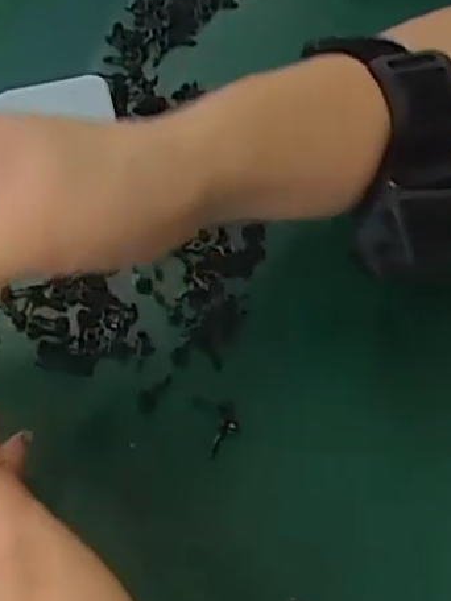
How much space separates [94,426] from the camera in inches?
12.88

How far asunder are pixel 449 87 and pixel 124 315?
6.39 inches

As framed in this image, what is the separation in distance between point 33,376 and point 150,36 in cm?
20.4

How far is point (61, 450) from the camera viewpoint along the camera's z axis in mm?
320

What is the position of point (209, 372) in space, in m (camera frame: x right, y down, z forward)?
(-0.008, 0.031, 0.345)

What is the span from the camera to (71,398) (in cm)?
33.0

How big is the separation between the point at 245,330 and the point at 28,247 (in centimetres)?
14.3

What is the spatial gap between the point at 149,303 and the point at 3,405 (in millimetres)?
79

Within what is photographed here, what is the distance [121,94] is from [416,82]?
16.6 centimetres

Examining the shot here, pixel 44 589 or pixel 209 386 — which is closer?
pixel 44 589

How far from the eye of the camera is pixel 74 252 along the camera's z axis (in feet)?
0.794

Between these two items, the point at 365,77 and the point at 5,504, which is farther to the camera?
the point at 365,77

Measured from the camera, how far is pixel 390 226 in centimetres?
29.3

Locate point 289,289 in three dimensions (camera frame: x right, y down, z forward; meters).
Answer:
(0.029, -0.005, 0.365)

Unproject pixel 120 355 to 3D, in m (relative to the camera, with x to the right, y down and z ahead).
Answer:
(-0.046, 0.024, 0.343)

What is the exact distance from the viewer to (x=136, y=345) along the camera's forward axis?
0.346 metres

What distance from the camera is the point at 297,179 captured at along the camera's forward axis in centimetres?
28.6

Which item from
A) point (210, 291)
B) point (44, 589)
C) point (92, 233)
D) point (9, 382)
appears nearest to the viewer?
point (44, 589)

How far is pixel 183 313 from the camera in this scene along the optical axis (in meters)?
0.355

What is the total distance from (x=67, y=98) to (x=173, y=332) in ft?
0.444

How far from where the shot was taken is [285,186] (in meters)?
0.286

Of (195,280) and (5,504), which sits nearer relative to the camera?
(5,504)

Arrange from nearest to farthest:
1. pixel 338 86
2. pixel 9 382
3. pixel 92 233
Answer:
pixel 92 233
pixel 338 86
pixel 9 382
